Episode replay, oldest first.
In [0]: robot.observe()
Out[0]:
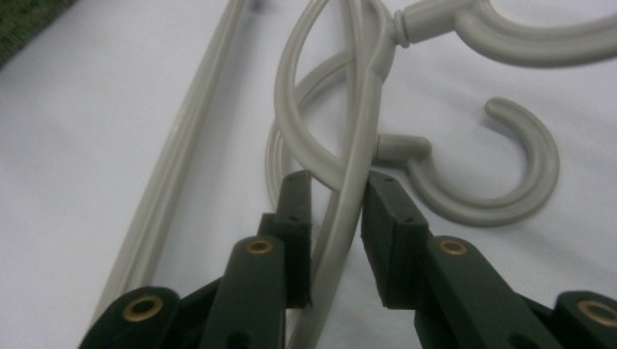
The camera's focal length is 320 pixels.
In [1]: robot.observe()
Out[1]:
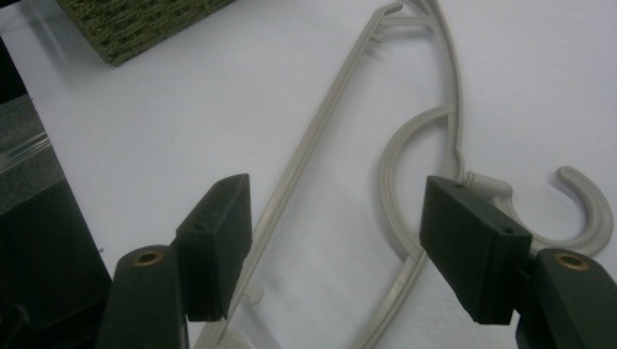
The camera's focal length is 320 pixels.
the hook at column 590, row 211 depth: 18.4 cm
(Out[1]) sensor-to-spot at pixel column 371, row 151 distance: 22.8 cm
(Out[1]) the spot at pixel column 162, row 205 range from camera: 22.4 cm
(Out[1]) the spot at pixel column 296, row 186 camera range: 21.9 cm
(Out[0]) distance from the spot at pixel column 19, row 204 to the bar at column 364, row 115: 22.7 cm
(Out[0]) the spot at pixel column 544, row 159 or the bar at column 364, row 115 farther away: the spot at pixel column 544, row 159
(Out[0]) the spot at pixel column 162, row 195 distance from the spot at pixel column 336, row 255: 12.0 cm
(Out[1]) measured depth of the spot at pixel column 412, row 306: 17.3 cm
